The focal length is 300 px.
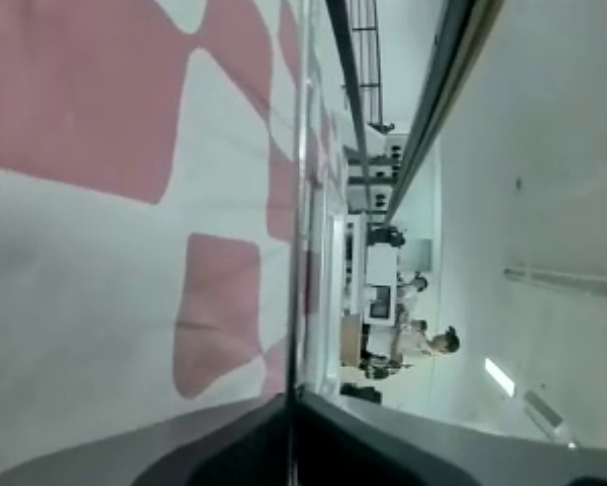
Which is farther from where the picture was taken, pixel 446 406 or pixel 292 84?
pixel 446 406

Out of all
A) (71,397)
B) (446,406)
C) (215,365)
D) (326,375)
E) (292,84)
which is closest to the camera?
(71,397)

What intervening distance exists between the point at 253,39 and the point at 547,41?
5.61 metres

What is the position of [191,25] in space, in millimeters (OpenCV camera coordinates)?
(-42, -84, 99)

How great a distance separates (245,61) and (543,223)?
5494 millimetres

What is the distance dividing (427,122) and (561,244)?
4.38 meters

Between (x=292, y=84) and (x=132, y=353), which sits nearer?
(x=132, y=353)

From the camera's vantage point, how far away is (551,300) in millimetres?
3654

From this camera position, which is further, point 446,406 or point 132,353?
point 446,406

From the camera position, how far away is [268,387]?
19.8 centimetres

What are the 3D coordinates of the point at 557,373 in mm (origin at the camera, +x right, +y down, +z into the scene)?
(3437, 1728, 3228)

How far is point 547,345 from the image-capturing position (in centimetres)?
361.7

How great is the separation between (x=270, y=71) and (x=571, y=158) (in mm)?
4909

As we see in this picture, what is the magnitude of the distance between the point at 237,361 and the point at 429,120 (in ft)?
2.76

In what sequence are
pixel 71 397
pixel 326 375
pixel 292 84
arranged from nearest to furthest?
pixel 71 397 → pixel 292 84 → pixel 326 375

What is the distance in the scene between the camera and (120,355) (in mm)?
73

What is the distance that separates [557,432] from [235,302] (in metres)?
3.79

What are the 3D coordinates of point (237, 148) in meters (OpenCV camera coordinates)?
(-0.033, -0.047, 0.148)

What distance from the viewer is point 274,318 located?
0.21 m

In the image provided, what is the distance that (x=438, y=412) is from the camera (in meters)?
5.38

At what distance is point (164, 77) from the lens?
8.9 centimetres

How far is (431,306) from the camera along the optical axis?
223.07 inches

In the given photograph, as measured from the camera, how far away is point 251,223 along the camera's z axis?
168 mm
